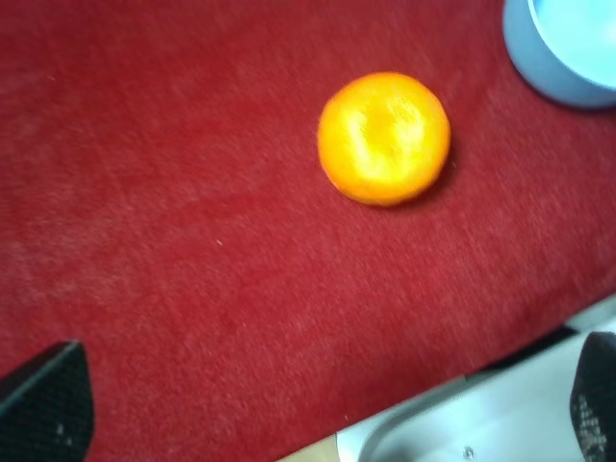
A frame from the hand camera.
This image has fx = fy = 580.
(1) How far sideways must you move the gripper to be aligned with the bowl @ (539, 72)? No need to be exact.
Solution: For the bowl: 5 in to the right.
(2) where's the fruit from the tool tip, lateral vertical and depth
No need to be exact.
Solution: Approximately 1 in to the right, 0 in up and 8 in forward.
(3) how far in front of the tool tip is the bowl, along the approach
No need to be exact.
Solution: Estimated 10 in.
